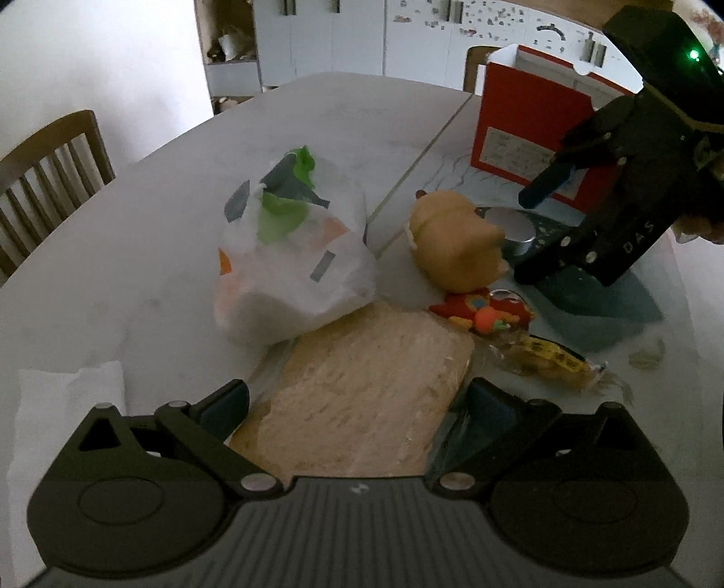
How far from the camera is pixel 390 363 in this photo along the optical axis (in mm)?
146

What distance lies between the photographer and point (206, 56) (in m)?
2.102

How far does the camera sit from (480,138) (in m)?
0.271

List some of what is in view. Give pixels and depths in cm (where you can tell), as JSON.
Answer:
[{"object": "tin", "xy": [511, 225], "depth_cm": 22.1}, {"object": "white napkin", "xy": [68, 398]}, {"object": "yellow snack wrapper", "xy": [548, 362], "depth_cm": 15.2}, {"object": "beige spongy slab", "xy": [362, 388], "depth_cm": 13.8}]

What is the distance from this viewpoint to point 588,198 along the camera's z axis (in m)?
0.252

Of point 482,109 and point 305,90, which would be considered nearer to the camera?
point 482,109

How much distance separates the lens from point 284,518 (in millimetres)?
48

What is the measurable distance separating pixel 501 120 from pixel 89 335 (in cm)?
36.3

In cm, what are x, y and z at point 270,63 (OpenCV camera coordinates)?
(-64.7, -175.3, 198.6)

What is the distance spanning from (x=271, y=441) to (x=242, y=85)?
114.72 inches

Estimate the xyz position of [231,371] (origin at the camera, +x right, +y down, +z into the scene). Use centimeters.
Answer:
(-6.7, 3.7, 16.7)

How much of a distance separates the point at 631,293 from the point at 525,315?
12.9 cm

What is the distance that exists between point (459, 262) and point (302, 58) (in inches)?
95.61

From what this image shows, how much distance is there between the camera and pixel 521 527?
0.042 m

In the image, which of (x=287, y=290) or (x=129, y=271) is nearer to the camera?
(x=287, y=290)

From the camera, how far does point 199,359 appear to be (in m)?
0.170

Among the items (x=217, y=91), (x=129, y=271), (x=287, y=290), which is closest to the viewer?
(x=287, y=290)

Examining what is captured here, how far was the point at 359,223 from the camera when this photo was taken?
18.8 centimetres
